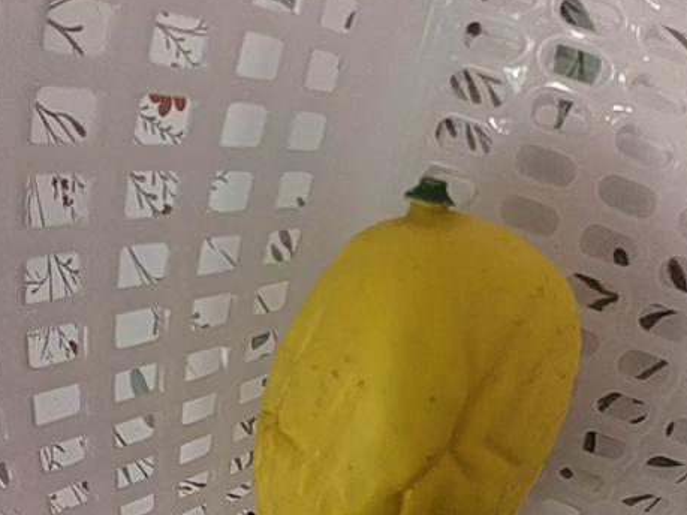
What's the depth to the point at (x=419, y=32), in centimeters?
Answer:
That's 8.9 centimeters.
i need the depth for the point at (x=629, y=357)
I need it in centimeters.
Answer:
Roughly 8.6 centimeters.
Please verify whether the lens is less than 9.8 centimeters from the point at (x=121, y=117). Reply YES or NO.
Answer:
YES
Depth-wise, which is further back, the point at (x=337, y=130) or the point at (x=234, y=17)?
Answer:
The point at (x=337, y=130).
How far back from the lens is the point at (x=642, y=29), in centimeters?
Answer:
7.4 centimeters or so.
